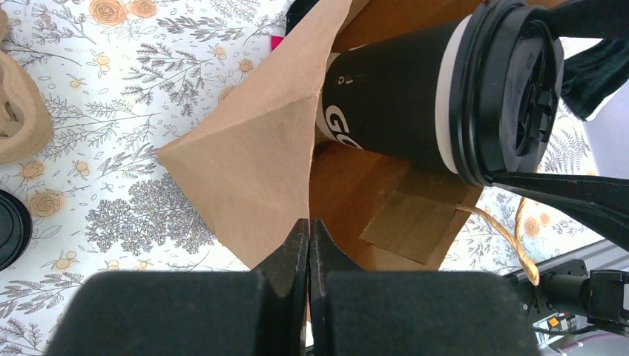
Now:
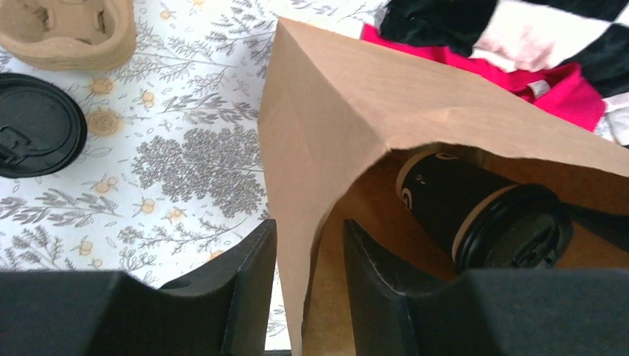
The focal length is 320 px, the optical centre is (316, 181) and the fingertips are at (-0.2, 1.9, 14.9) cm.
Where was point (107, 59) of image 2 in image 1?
[26, 147]
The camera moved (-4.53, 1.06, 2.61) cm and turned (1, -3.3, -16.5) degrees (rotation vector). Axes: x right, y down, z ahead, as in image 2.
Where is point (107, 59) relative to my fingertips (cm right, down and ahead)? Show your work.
Match in image 1: (26, 147)
Lens distortion: small
Corrected for the turn = (26, 147) rotated by (-1, 3.3, 16.5) degrees = (78, 80)
Shift in x = 78 - 107 = -29 px
Pixels from centre = 78 - 316 = -238 px
Depth = (focal length · move right - pixels from centre · move ahead) / shift = (320 · (-4.53) - (-238) · 2.61) / (-29) = (-1449.6 - (-621.18)) / (-29) = -828.42 / (-29) = 28.6 cm
Right of the camera ≈ -18.9 cm
Down from the camera ≈ -11.0 cm
Offset = (right, down, depth) - fingertips = (-18.9, -11.0, 28.6) - (-0.2, 1.9, 14.9) = (-18.7, -12.9, 13.7) cm
Between the fingers? no
